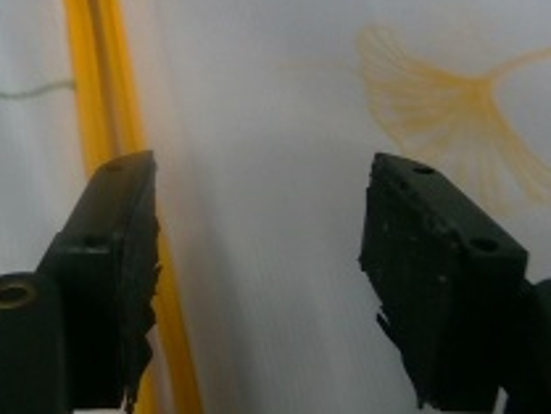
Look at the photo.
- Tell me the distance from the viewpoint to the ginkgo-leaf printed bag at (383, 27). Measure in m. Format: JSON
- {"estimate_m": 0.156}
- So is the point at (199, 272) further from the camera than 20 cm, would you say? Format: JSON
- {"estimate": false}
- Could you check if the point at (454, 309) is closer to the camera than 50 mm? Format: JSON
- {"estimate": false}
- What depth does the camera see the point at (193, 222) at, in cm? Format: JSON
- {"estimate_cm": 13.6}
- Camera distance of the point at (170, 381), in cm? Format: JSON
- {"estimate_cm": 12.8}
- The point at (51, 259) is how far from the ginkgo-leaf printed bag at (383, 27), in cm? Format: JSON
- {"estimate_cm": 11.5}
